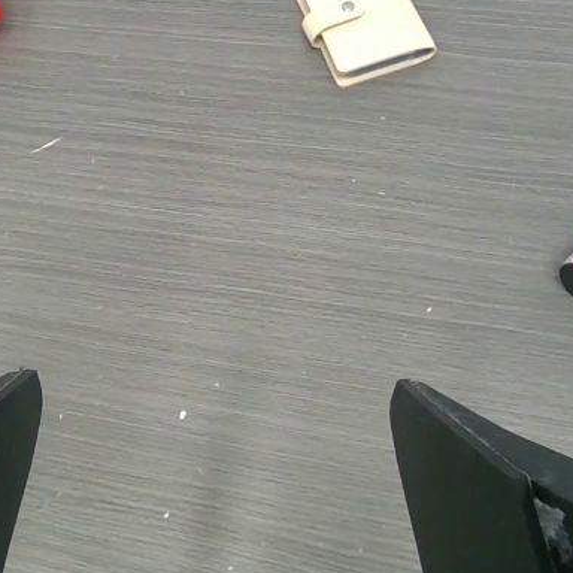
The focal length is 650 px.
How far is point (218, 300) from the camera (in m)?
0.437
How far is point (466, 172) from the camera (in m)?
0.451
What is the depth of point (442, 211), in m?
0.442
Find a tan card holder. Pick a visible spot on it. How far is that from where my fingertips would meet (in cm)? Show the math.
Where the fingertips would meet: at (208, 394), depth ~ 14.9 cm
Tan card holder: at (360, 24), depth ~ 48.3 cm
Forward = object depth - fingertip depth = 48.3 - 14.9 = 33.4 cm
Right of the fingertips ~ 10.7 cm
Down from the fingertips ~ -24.0 cm
Total distance = sqrt(forward**2 + right**2 + down**2) = sqrt(33.4**2 + 10.7**2 + (-24.0)**2) = 42.5 cm
